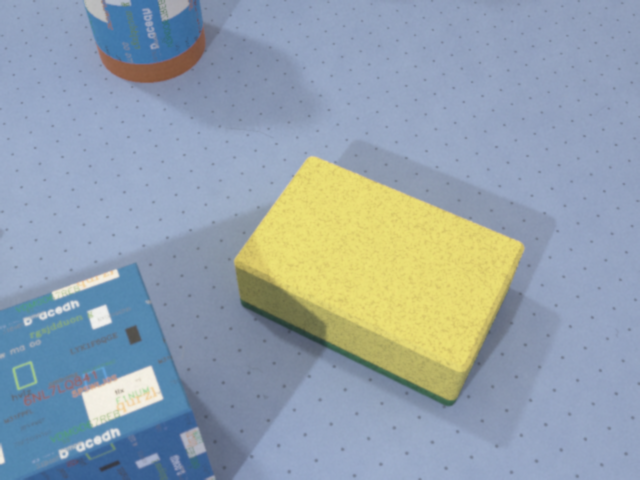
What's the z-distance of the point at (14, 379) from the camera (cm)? 25.9 cm
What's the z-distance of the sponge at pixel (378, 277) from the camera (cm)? 34.4 cm
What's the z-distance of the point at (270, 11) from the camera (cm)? 50.1 cm
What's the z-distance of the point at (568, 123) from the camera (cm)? 44.8 cm
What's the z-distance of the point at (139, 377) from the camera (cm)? 26.0 cm
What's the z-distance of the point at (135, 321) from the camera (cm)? 27.2 cm
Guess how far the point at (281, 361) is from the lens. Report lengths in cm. 36.4 cm
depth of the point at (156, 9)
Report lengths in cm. 42.5 cm
